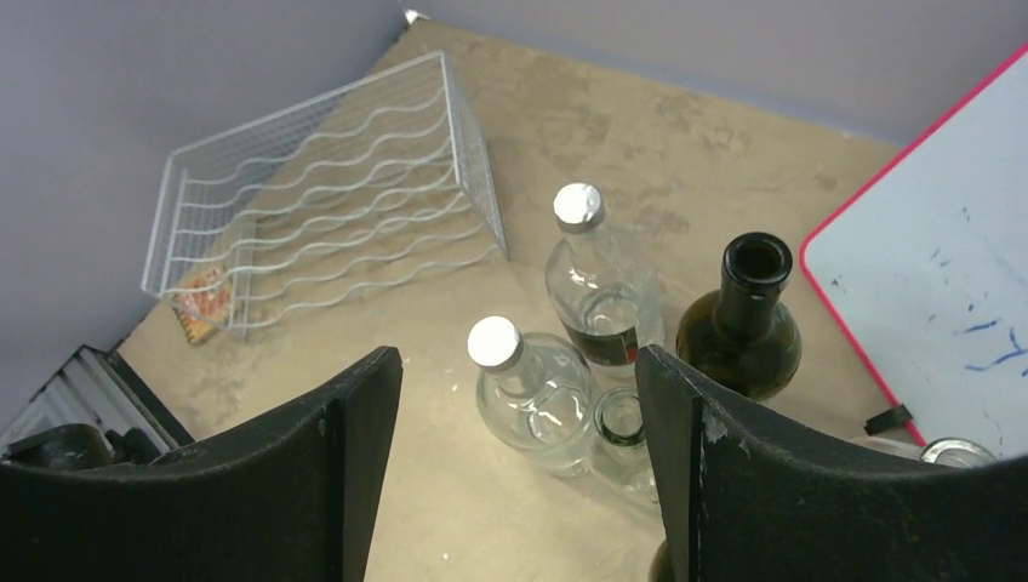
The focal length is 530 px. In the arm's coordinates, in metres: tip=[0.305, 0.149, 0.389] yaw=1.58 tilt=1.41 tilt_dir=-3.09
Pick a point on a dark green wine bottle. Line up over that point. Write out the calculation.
Dark green wine bottle: at (737, 342)
Spot straight below the gripper: (638, 516)
Gap right in the image ≈ 0.082 m
Gap up in the image ≈ 0.062 m
Image right, in the arm's axes = (cos(yaw), sin(yaw)) = (cos(1.58), sin(1.58)) = (-0.009, 1.000)
Image up, in the arm's axes = (-sin(yaw), cos(yaw)) = (-1.000, -0.009)
Move = gap right · image right + gap up · image up = 0.082 · (-0.009, 1.000) + 0.062 · (-1.000, -0.009) = (-0.063, 0.081) m
Goal = tip + move = (0.305, 0.149) + (-0.063, 0.081) = (0.242, 0.230) m
Length of the move = √((-0.063)² + 0.081²) = 0.103 m
Lined up before moving (within 0.02 m)? 0.103 ≥ 0.02, so no
